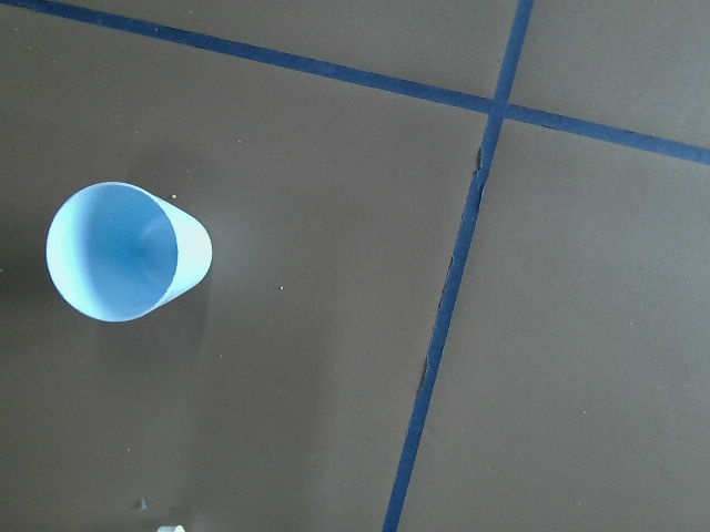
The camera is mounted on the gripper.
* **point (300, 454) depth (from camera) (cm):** 36.3
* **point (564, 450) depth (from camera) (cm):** 35.3
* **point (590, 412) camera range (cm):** 35.1
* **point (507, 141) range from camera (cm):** 34.7
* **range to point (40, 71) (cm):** 36.2
